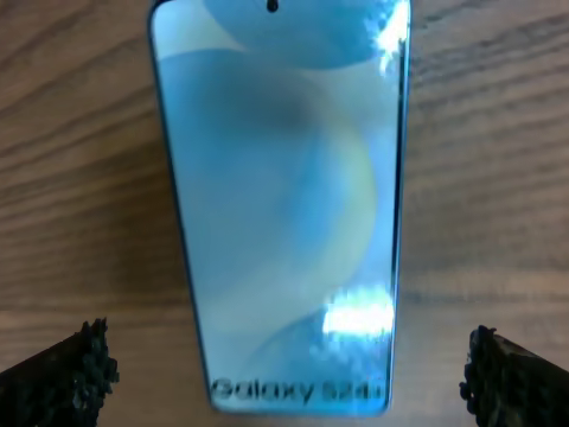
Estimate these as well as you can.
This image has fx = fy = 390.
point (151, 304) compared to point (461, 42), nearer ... point (461, 42)
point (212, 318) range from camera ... 5.8 inches
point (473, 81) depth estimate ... 4.6 inches
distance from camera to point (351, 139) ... 4.6 inches
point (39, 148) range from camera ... 5.5 inches
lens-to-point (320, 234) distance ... 5.1 inches
